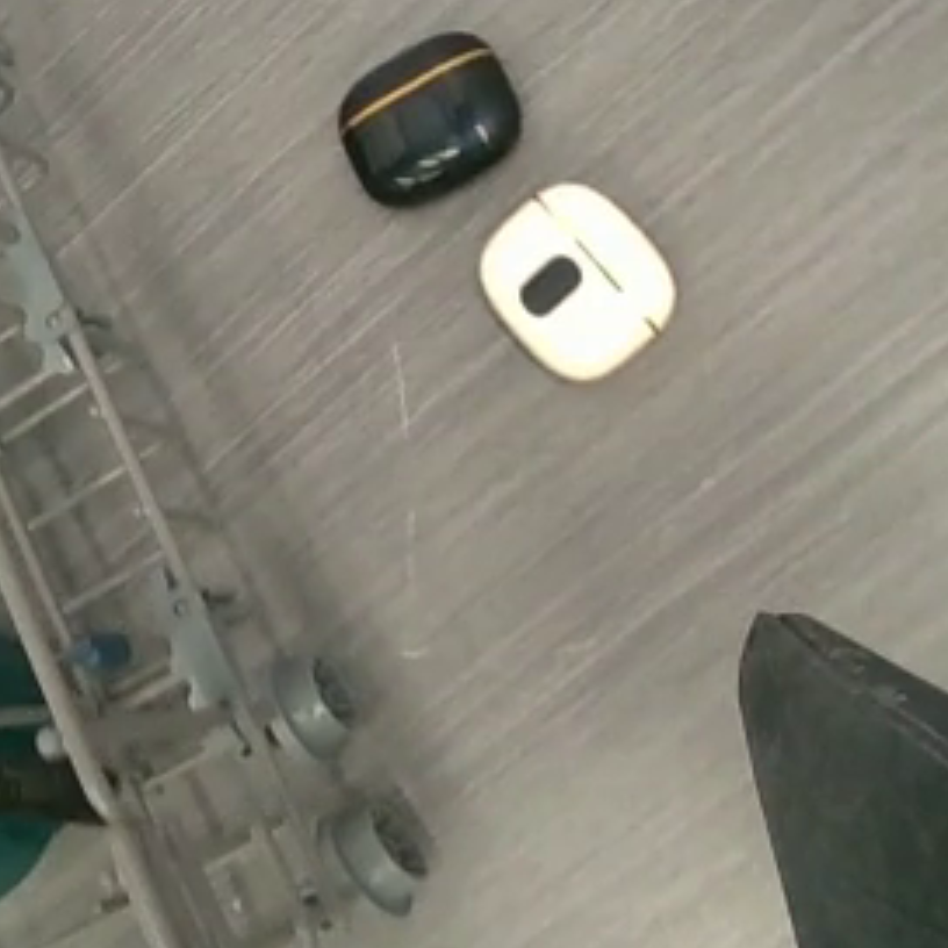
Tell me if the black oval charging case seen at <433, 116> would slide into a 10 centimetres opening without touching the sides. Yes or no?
yes
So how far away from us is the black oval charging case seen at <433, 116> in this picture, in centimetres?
about 40 centimetres
